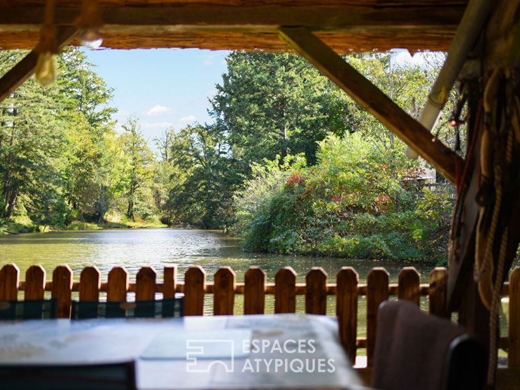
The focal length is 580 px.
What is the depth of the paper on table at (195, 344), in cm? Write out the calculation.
Edge pixels: (146, 347), (251, 345)
Physical size ≈ 33.2 cm
Size in the image = sqrt((251 - 146)^2 + (347 - 345)^2) = 105 px
Distance from the camera = focal length * physical size / size in the image = 580 * 33.2 / 105 = 183.4 cm
